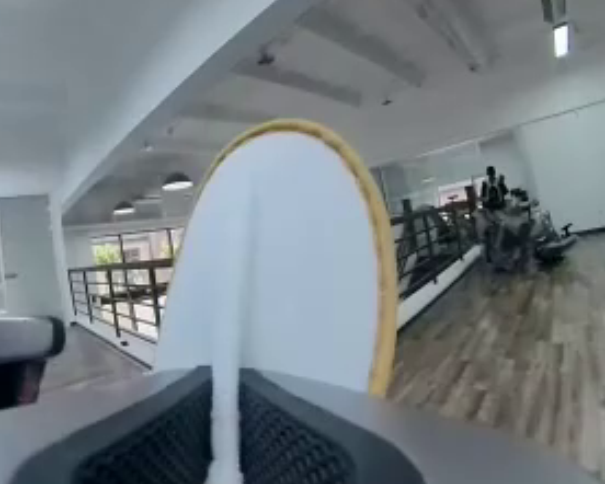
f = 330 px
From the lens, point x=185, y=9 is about 184.3 cm away.
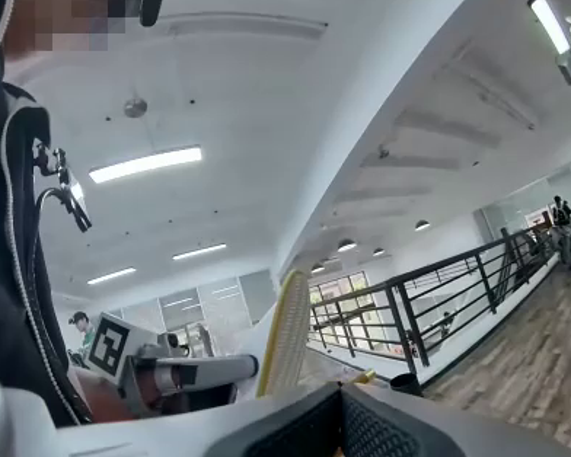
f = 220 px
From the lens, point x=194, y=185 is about 412.1 cm away.
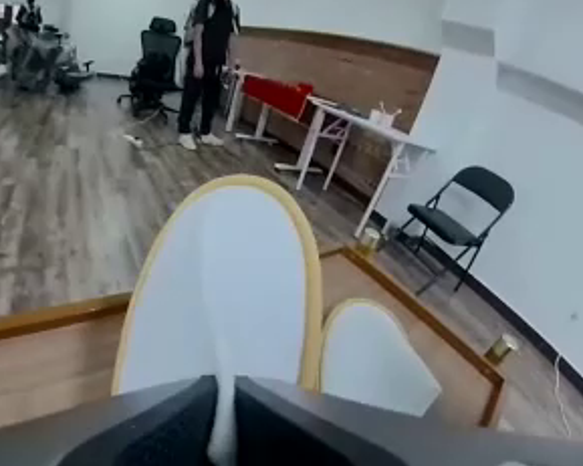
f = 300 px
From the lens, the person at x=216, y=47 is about 234.4 cm away.
